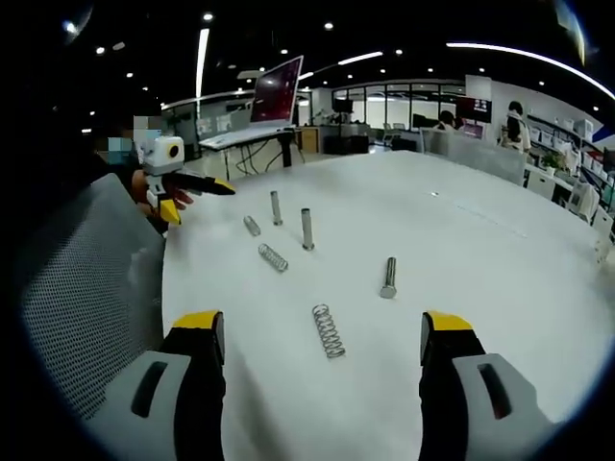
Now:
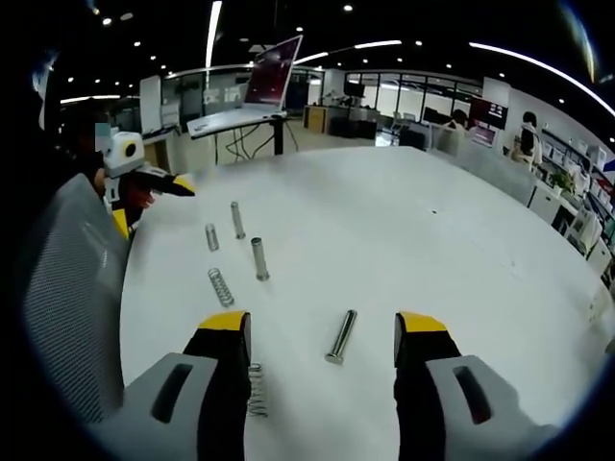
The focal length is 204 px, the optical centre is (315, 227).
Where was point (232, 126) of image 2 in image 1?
[249, 139]
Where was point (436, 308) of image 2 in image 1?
[456, 254]
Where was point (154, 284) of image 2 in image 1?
[199, 268]
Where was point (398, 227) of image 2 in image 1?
[409, 205]
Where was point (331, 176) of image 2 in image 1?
[342, 177]
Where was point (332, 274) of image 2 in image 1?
[366, 238]
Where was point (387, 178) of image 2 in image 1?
[391, 175]
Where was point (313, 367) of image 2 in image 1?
[373, 302]
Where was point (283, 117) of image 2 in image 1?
[294, 130]
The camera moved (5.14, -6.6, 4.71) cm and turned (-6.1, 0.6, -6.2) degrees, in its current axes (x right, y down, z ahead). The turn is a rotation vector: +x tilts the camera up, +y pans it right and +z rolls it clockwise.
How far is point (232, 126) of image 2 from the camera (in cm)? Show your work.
Match in image 1: (249, 139)
Lens distortion: too large to triangulate
Depth by eye ≈ 42.5 cm
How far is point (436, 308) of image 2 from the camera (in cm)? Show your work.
Match in image 1: (456, 254)
Lens distortion: too large to triangulate
Depth by eye ≈ 20.6 cm
